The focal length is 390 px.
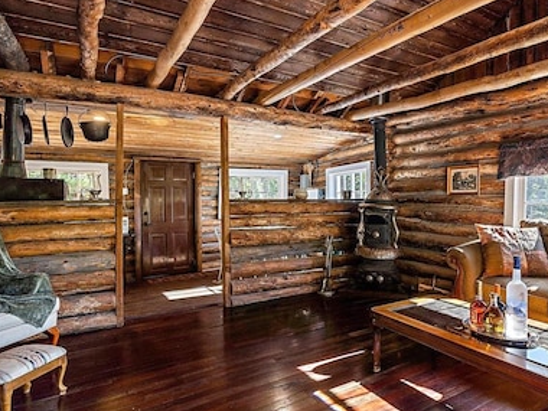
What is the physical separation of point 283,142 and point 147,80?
135 inches

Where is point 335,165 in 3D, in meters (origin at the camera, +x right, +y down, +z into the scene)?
(1.35, -0.84, 8.23)

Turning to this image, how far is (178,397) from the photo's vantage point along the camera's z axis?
110 inches

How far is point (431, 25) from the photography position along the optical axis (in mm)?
2830

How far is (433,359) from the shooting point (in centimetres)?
299

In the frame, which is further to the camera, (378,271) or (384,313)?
(378,271)

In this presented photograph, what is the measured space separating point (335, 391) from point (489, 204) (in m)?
3.19

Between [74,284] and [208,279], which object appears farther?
[208,279]

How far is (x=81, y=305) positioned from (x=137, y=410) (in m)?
2.13

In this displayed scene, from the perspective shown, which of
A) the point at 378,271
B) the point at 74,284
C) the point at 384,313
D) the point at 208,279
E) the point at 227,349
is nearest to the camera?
the point at 384,313

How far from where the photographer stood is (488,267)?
141 inches

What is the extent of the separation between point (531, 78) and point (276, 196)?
641 cm

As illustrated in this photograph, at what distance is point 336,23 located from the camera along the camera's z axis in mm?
2898

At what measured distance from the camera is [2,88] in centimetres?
419

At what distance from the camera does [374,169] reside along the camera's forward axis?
5.91 meters

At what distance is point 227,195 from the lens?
529 cm

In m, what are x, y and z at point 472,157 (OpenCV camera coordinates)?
(2.55, -0.61, 4.69)

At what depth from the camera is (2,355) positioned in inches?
108

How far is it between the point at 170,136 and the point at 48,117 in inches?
64.4

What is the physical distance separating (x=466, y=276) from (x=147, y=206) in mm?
5889

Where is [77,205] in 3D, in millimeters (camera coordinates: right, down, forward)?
(-2019, 20, 4564)

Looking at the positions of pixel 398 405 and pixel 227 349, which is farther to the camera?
pixel 227 349

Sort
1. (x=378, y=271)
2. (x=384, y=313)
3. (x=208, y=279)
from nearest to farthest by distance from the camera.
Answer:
(x=384, y=313), (x=378, y=271), (x=208, y=279)
